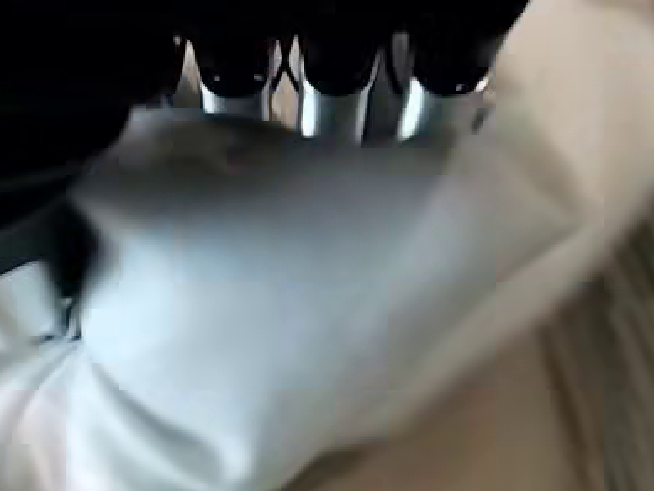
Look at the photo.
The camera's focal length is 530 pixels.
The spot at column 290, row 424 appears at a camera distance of 109 mm.
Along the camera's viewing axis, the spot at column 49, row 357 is 130 mm out.
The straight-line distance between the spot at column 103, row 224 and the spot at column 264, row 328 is 39 mm.
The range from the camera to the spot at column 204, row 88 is 116 mm.
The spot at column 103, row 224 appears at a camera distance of 104 mm.
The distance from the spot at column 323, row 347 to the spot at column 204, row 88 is 61 mm.
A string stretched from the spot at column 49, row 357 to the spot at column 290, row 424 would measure 69 mm.
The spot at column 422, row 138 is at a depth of 114 mm.
